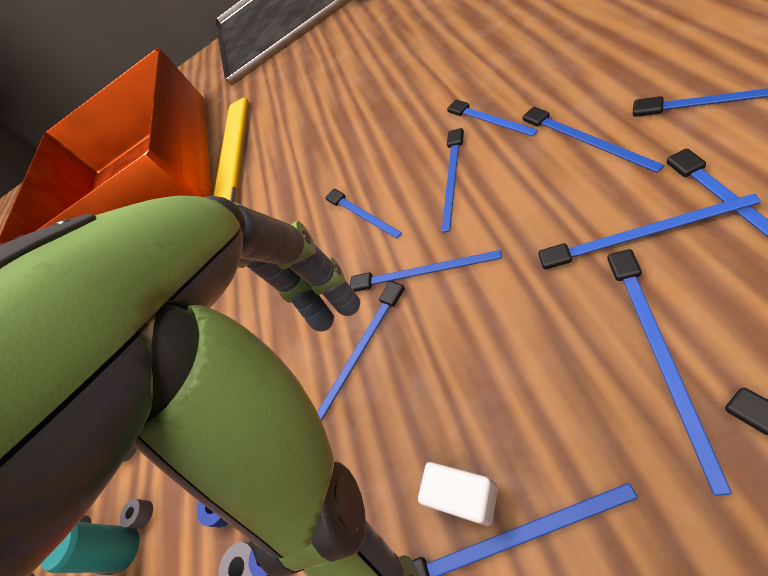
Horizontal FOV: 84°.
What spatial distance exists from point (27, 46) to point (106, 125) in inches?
59.46

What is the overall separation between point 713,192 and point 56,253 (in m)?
0.443

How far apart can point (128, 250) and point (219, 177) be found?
70.5cm

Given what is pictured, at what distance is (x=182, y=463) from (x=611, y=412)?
314 mm

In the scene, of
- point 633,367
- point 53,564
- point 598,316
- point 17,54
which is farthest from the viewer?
point 17,54

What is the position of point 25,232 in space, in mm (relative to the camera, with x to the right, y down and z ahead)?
(-636, -98, 753)

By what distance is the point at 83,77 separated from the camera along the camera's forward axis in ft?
6.673

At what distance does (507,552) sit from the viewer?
11.54 inches

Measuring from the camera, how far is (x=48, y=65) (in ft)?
6.432

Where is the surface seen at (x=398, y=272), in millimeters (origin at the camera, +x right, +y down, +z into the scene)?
(16, -17, 459)

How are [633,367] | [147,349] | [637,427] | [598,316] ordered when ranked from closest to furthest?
[147,349] < [637,427] < [633,367] < [598,316]

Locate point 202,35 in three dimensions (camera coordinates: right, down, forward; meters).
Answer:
(-0.881, -1.225, 2.060)

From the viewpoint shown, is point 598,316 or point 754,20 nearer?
point 598,316

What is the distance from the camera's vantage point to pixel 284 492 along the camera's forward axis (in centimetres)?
8.5

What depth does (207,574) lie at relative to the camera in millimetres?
381

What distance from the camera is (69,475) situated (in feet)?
0.173

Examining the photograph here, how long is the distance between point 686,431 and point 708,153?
25.1 cm

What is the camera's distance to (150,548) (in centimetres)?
42.1

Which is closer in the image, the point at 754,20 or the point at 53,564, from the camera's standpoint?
the point at 53,564

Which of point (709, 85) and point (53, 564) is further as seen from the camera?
point (709, 85)

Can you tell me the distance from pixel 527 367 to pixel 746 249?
18.7 cm

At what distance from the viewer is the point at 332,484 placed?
100mm

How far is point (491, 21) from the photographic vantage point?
2.084 ft
